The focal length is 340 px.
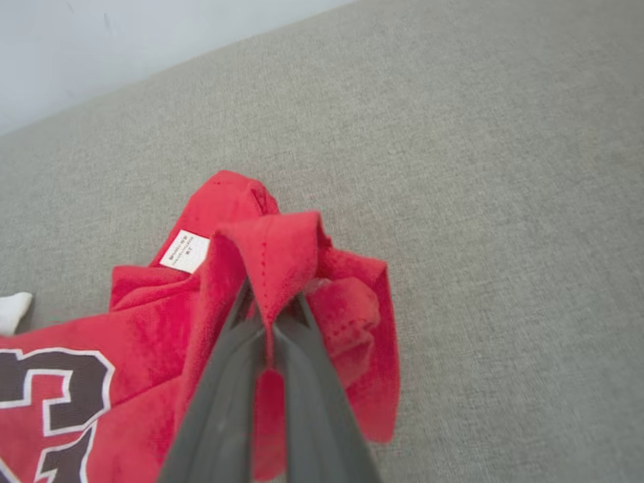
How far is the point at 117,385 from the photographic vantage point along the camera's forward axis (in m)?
0.142

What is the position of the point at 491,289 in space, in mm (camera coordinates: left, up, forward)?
(-86, -25, 179)

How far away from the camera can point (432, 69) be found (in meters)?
0.256

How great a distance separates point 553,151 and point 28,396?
1.003 ft

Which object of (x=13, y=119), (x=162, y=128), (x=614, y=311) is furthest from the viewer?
(x=13, y=119)

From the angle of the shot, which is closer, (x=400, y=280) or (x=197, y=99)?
(x=400, y=280)

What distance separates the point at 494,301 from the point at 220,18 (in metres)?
0.493

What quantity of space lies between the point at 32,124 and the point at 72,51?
180 mm

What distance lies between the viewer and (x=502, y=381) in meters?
0.161

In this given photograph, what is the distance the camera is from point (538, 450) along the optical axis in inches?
5.88

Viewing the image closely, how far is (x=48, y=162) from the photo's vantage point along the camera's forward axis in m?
0.287

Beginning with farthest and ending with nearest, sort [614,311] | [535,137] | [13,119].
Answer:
[13,119] > [535,137] > [614,311]

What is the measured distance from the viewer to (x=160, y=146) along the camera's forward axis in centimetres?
26.4

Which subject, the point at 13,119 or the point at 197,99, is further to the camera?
the point at 13,119

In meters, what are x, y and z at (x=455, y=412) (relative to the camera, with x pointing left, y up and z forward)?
(-0.062, -0.080, 0.158)

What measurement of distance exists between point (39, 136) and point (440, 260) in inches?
15.51

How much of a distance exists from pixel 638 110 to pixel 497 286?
0.491 ft

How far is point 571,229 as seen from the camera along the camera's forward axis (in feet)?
0.619

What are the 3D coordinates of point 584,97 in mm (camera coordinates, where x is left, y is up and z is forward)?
(-164, 90, 228)

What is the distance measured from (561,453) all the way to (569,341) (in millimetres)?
50

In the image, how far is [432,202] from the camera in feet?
0.671

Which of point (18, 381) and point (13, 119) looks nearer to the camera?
point (18, 381)

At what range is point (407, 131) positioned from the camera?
231 millimetres
